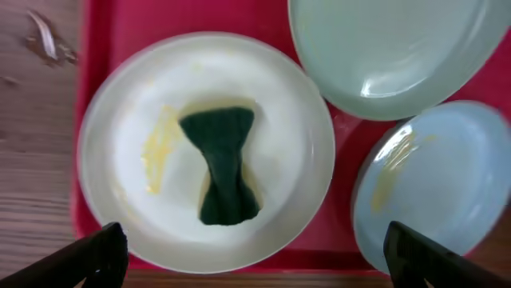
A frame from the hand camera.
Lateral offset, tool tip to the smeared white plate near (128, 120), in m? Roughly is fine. About 0.09 m left, I think.
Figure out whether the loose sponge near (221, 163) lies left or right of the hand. Left, as far as I can tell.
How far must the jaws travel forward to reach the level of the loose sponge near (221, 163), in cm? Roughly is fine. About 9 cm.
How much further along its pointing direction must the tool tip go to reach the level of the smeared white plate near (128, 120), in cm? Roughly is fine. That'd be 10 cm.
